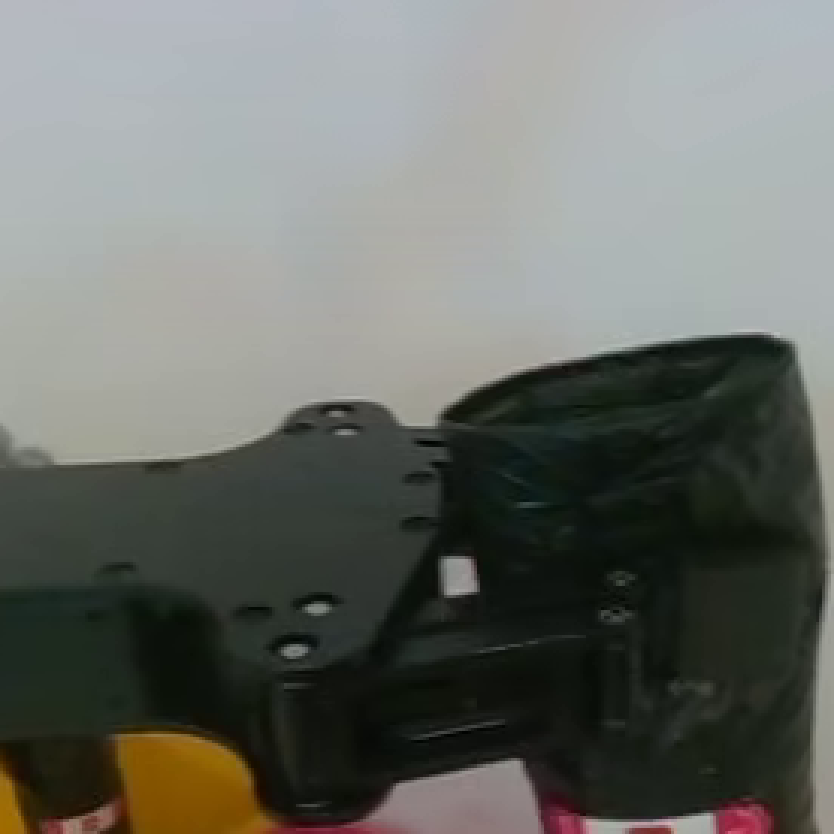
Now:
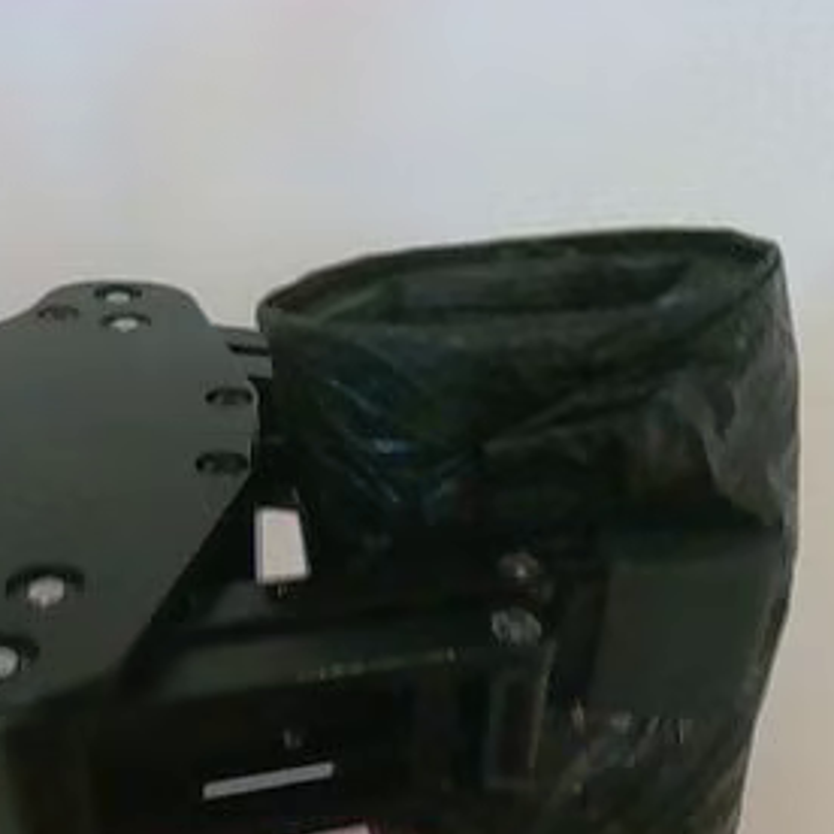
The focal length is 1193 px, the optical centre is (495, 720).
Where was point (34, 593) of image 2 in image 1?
[310, 610]
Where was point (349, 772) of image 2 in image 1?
[511, 721]
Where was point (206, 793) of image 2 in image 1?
[416, 733]
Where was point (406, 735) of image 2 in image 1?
[541, 692]
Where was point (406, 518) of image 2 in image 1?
[534, 553]
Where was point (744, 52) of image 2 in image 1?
[807, 167]
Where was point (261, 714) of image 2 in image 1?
[448, 679]
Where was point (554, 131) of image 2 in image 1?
[659, 240]
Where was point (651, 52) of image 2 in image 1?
[732, 173]
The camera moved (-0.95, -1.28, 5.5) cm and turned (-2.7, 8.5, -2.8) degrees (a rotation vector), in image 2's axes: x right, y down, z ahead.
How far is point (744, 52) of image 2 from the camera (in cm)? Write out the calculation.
In image 1: (807, 167)
Lens distortion: small
Corrected for the turn = (807, 167) rotated by (2.7, -8.5, 2.8) degrees = (656, 126)
Disparity in x = 656 - 744 = -88 px
Pixels from centre = 656 - 495 = 161 px
Depth = (focal length * move right - pixels from centre * move ahead) / disparity = (1193 * (-0.95) - 161 * 5.5) / (-88) = (-1133.35 - 885.5) / (-88) = -2018.85 / (-88) = 22.9 cm
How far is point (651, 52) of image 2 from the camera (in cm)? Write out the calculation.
In image 1: (732, 173)
Lens distortion: small
Corrected for the turn = (732, 173) rotated by (2.7, -8.5, 2.8) degrees = (583, 123)
Disparity in y = 123 - 52 = 71 px
Pixels from centre = 123 - 720 = -597 px
Depth = (focal length * move down - pixels from centre * move ahead) / disparity = (1193 * (-1.28) - (-597) * 5.5) / 71 = (-1527.04 - (-3283.5)) / 71 = 1756.46 / 71 = 24.7 cm
